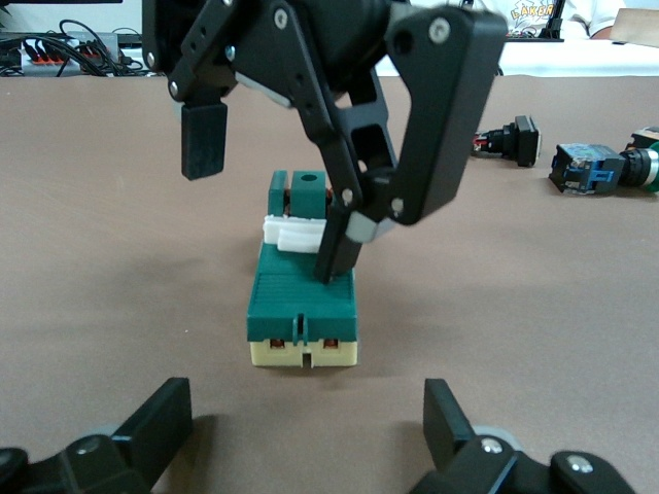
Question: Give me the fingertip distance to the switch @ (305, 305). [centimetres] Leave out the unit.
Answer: 4.2

